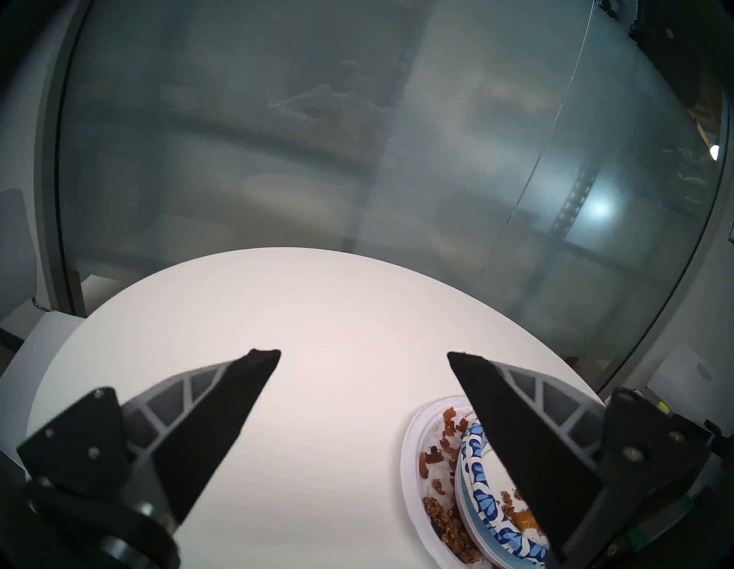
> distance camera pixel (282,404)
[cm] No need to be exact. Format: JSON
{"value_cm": 31}
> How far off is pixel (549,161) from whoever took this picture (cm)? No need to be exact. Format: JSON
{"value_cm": 79}
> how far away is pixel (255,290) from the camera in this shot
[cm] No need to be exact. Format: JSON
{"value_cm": 47}
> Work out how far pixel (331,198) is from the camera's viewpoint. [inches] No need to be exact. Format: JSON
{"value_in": 30}
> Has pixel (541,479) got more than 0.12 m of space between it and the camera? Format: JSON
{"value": false}
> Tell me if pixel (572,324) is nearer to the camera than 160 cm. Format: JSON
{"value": true}
